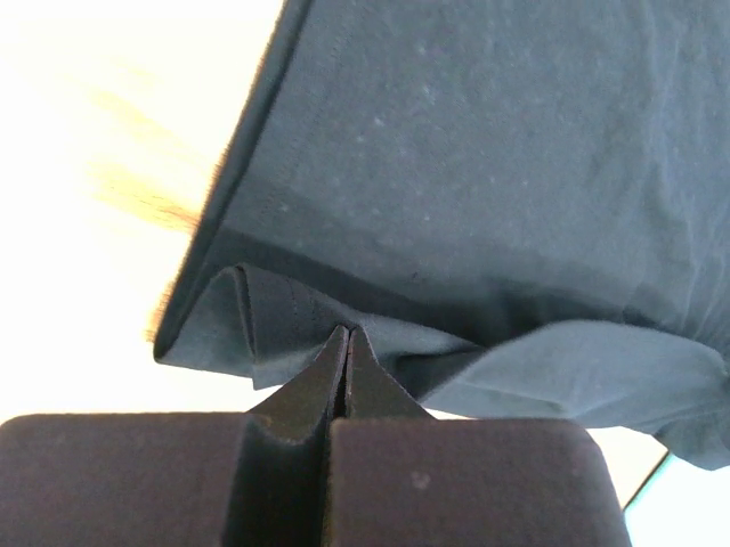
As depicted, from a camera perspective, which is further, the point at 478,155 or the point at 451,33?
the point at 478,155

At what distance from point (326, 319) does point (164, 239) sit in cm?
6.9

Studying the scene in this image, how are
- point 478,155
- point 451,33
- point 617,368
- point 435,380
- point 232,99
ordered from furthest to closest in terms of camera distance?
point 617,368, point 435,380, point 478,155, point 451,33, point 232,99

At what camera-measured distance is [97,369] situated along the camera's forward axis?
174mm

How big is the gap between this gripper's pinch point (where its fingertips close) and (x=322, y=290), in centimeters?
5.4

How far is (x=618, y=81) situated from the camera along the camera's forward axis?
0.223m

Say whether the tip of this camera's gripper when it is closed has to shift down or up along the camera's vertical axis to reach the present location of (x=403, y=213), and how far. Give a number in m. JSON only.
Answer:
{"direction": "up", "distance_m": 0.048}

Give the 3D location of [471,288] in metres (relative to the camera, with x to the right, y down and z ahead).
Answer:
(0.055, 0.005, 0.239)

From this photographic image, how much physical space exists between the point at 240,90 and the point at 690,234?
1.012 feet

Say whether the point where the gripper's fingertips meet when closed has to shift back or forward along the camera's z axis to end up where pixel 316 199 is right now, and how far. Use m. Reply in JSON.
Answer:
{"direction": "forward", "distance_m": 0.031}

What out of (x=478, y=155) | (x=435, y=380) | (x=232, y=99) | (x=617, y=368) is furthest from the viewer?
(x=617, y=368)

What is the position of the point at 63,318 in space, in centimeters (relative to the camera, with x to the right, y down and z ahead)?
(-11.0, 1.4, 15.9)

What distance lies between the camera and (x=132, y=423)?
0.112 feet

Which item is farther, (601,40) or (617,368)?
(617,368)

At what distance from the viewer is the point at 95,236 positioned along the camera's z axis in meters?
0.152

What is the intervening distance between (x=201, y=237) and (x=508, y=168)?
0.470 feet

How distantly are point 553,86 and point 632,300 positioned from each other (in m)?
0.178

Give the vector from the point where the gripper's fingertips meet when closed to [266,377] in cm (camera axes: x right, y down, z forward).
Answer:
(-3.6, 2.2, 3.7)

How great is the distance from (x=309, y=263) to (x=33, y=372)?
0.111 metres

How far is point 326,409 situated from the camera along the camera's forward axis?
81 millimetres

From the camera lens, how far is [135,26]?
13.1cm

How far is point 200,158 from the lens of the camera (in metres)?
0.156

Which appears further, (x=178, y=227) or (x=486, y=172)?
(x=486, y=172)

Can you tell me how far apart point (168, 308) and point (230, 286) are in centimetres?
2.6

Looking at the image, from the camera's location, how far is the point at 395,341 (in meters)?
0.211

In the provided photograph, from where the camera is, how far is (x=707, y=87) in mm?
256

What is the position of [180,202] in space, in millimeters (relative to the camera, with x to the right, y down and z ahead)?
(-67, -27, 159)
